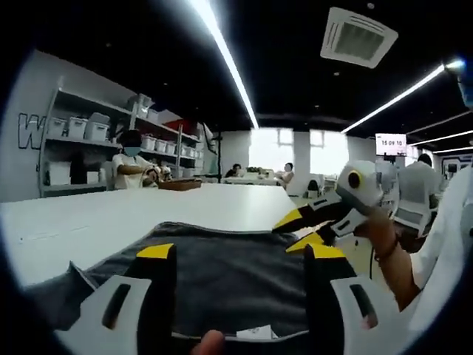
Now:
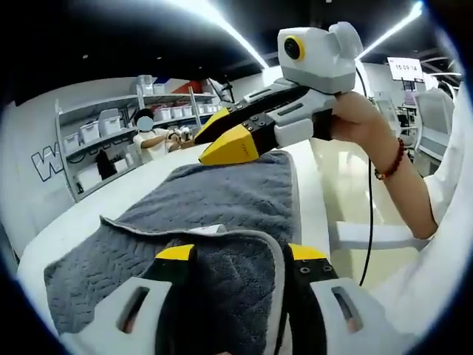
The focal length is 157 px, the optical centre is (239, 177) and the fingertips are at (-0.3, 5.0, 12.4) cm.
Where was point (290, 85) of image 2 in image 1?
[339, 199]
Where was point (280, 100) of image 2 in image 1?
[333, 212]
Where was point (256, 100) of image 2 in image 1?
[318, 209]
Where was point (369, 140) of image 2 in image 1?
[379, 238]
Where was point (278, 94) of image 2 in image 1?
[331, 206]
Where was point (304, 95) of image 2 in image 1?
[349, 212]
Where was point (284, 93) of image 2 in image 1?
[335, 206]
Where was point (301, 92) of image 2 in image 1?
[347, 208]
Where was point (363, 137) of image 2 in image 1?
[375, 235]
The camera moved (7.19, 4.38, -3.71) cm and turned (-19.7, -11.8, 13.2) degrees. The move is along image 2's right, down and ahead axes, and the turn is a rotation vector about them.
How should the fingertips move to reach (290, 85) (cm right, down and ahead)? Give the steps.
Same point in image 1: (339, 199)
Lens distortion: too large to triangulate
Depth by eye: about 14.2 cm
Right of the camera: about 5.6 cm
Down from the camera: about -9.9 cm
From the fingertips = (right, down, depth) - fingertips = (5.6, -9.9, 14.2) - (-0.3, 5.0, 12.4) = (5.9, -14.9, 1.8) cm
Is that point where the fingertips would close? no
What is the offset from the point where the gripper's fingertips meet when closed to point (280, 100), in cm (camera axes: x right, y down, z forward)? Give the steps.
Same point in image 1: (333, 212)
Lens distortion: too large to triangulate
Depth by eye: about 14.9 cm
Right of the camera: about 4.4 cm
Down from the camera: about -8.1 cm
From the fingertips = (right, down, depth) - fingertips = (4.4, -8.1, 14.9) - (-0.3, 5.0, 12.4) = (4.7, -13.1, 2.5) cm
Is that point where the fingertips would close? no
